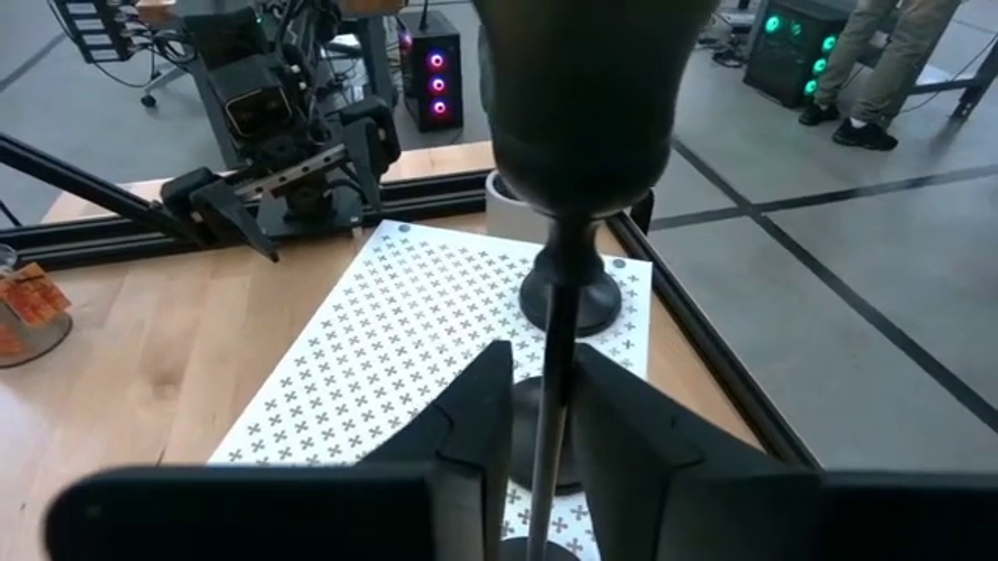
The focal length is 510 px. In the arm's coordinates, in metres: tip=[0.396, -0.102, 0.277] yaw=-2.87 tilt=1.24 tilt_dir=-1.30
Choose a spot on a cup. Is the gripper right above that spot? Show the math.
Cup: pixel (585, 94)
Going straight down, the gripper lands at: (546, 364)
Offset right in the picture ≈ 0.002 m
Offset up in the picture ≈ -0.003 m
Picture right, in the arm's axes = (cos(yaw), sin(yaw)) = (cos(-2.87), sin(-2.87)) = (-0.963, -0.268)
Picture up, in the arm's axes = (-sin(yaw), cos(yaw)) = (0.268, -0.963)
Move = offset right · picture right + offset up · picture up = 0.002 · (-0.963, -0.268) + (-0.003) · (0.268, -0.963) = (-0.003, 0.002) m
New position = tip + move = (0.396, -0.102) + (-0.003, 0.002) = (0.393, -0.100) m
Length of the move = √((-0.003)² + 0.002²) = 0.004 m
Lined up (within 0.02 m)? 0.004 < 0.02, so yes
